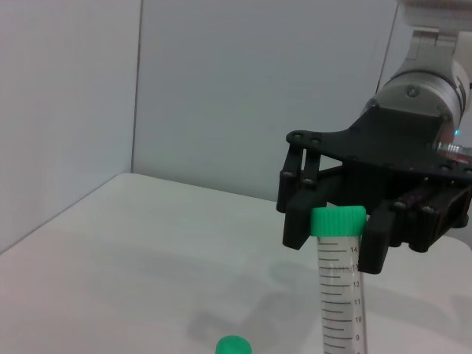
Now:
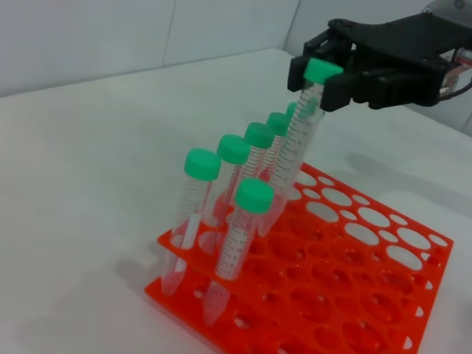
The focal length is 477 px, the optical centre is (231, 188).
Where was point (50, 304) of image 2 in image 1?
out of view
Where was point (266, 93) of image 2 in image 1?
[132, 251]
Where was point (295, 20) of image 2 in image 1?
[136, 136]
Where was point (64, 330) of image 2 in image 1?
out of view
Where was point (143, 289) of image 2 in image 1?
out of view
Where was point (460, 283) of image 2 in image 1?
out of view
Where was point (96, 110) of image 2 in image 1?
out of view
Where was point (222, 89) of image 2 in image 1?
[73, 273]
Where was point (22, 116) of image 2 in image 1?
out of view
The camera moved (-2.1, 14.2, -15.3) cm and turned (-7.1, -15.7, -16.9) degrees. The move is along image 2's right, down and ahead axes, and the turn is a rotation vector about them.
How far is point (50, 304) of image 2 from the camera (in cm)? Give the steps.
Match in image 1: out of view, so can't triangulate
Depth by eye ≈ 30.9 cm
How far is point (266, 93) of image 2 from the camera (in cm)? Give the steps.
Match in image 1: (132, 251)
Lens distortion: small
With the camera's turn undone = (132, 251) rotated by (7.1, 15.7, 16.9) degrees = (258, 180)
Shift in y = 180 - 93 = 87 px
Pixels from centre = 180 - 188 = -8 px
Depth = (focal length × move down - pixels from centre × move ahead) / shift = (477 × 14.2 - (-8) × (-15.3)) / 87 = (6773.4 - 122.4) / 87 = 6651 / 87 = 76.4 cm
